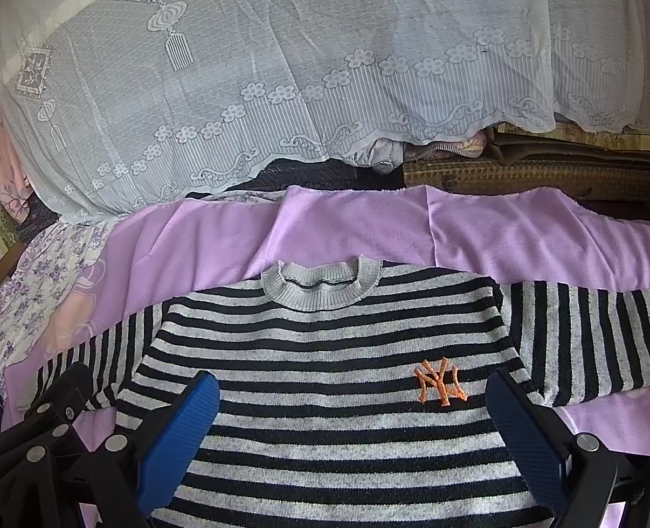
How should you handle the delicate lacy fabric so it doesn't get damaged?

Grip gently and avoid snagging it.

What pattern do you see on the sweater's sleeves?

Dark and light grey stripes.

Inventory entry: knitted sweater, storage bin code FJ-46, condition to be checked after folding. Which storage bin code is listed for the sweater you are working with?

FJ-46

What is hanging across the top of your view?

It is a sheer white lace cloth, like a curtain or cover.

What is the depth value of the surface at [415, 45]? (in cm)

46.7 cm

